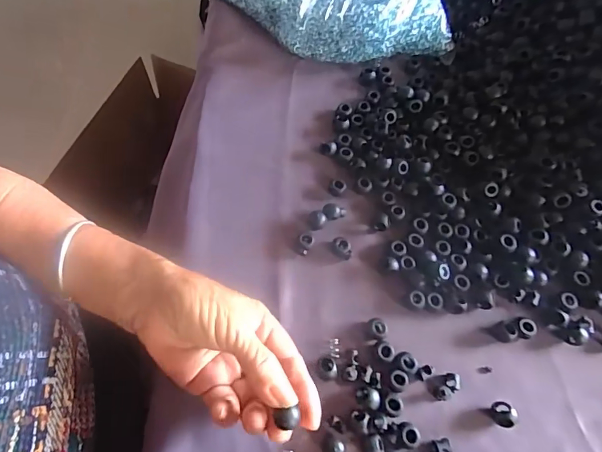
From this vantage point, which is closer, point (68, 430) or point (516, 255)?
point (68, 430)

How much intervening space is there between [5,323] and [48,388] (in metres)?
0.060

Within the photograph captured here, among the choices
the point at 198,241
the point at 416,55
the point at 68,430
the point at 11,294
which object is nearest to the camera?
the point at 11,294

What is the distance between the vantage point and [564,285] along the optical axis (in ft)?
1.179

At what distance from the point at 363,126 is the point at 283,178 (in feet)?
0.298

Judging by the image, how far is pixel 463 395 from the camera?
13.02 inches

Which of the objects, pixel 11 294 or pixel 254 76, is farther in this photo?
pixel 254 76

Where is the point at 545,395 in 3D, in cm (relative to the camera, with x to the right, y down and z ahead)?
(16.8, 11.6, 33.7)

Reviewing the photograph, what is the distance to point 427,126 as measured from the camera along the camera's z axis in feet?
1.254

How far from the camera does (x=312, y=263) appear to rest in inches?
13.77

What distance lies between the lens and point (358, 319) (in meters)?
0.339

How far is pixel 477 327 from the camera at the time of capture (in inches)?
13.75

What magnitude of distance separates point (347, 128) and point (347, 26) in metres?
0.099

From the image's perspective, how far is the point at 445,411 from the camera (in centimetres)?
32.6

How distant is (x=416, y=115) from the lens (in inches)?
15.64

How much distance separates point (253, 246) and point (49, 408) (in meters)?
0.182

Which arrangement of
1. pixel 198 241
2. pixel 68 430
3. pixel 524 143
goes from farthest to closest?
pixel 524 143
pixel 198 241
pixel 68 430

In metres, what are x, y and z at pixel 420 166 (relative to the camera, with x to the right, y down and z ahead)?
(0.100, -0.054, 0.373)

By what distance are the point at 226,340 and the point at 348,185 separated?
181 mm

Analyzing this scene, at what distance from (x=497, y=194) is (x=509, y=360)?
0.127m

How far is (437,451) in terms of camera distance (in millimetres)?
312

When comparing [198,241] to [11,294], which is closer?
[11,294]

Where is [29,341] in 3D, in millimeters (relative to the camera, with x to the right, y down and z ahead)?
(-173, 73, 252)
